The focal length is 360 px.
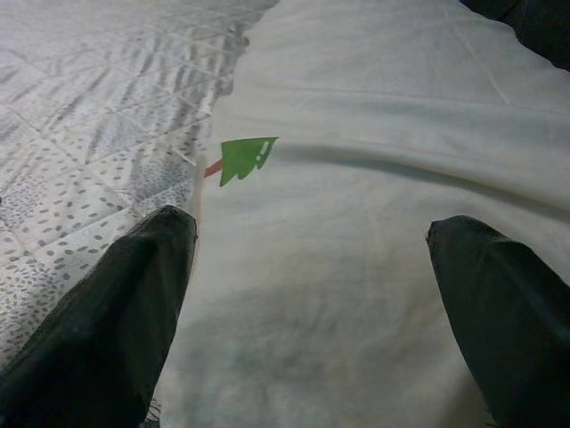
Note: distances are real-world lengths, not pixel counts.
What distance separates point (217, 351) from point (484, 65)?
0.805 feet

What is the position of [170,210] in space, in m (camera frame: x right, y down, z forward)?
(-0.030, 0.000, 0.097)

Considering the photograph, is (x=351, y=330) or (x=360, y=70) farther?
(x=360, y=70)

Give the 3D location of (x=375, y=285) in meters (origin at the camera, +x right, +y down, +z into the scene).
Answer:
(0.043, 0.036, 0.173)

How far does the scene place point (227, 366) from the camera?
0.641 ft

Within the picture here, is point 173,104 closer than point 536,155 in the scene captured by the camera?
No

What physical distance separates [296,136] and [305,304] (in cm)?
10.0

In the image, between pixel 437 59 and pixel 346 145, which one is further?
pixel 437 59

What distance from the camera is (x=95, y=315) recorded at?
0.06 meters

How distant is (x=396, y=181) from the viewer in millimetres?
187

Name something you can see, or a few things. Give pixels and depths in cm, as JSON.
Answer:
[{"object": "small green tree label", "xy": [246, 156], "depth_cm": 23.1}]

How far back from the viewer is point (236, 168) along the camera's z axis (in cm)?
23.0

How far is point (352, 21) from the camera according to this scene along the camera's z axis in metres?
0.32

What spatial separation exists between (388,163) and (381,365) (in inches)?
4.03

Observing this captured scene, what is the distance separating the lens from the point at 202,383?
0.650ft

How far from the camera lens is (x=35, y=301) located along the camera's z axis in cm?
29.7

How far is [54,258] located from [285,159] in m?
0.25

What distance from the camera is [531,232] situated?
16.5 centimetres
